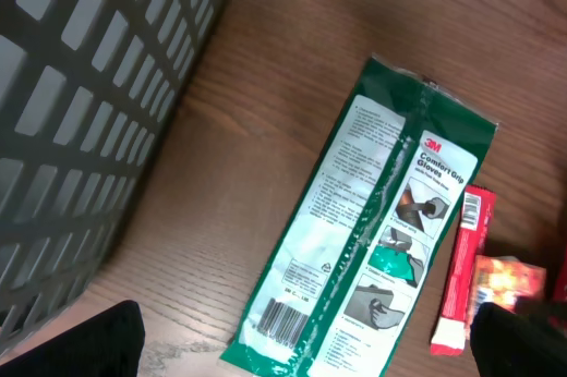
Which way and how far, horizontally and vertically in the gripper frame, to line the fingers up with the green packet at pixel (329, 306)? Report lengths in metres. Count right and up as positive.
0.022, -0.147
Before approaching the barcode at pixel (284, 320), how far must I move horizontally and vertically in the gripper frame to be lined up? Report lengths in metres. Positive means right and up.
-0.017, -0.156
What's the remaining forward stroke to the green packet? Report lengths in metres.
0.162
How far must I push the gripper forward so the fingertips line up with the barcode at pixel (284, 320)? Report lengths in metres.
0.154
